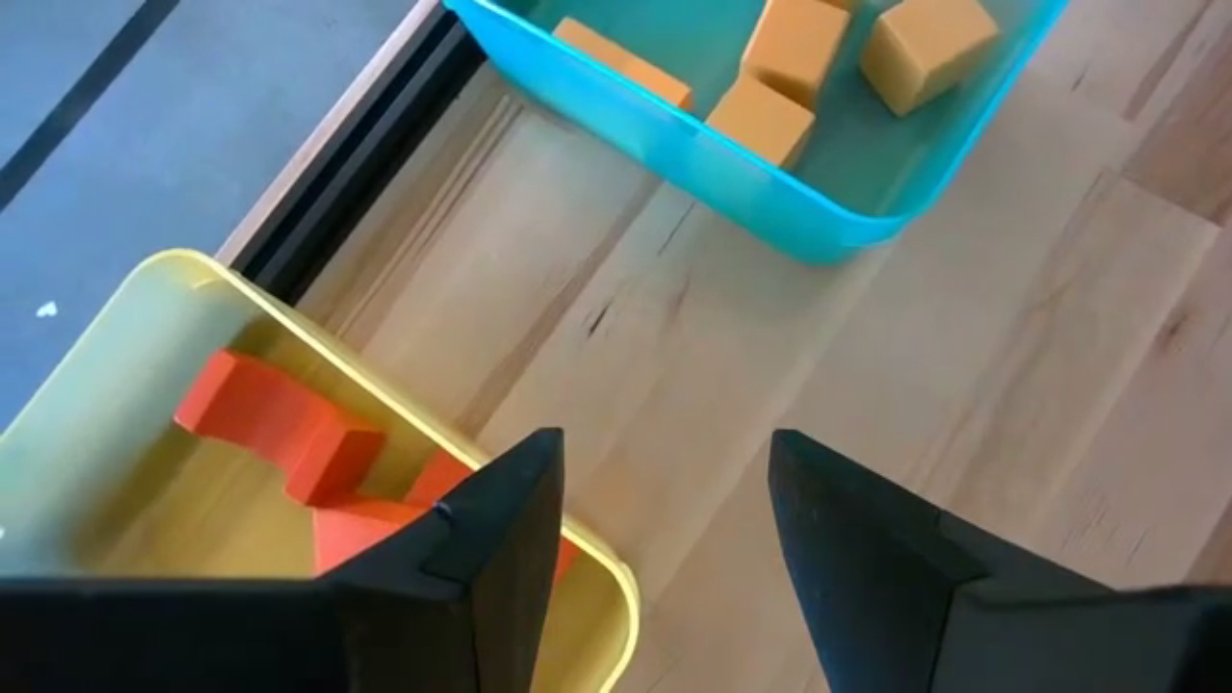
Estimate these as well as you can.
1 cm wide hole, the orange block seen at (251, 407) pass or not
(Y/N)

N

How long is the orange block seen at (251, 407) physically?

6.8 cm

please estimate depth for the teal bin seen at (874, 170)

23.9 cm

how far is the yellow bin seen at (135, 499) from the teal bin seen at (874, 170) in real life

31.5 cm

